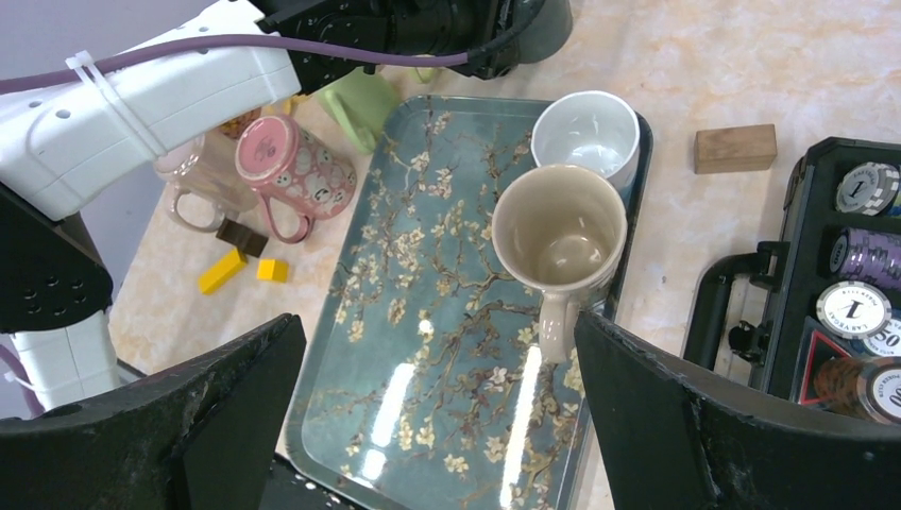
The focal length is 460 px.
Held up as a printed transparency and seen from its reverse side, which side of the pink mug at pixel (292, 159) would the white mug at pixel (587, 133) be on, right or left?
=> left
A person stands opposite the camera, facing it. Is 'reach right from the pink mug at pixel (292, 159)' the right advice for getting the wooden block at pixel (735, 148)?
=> no
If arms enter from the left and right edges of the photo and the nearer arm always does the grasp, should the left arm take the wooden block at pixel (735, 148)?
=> no
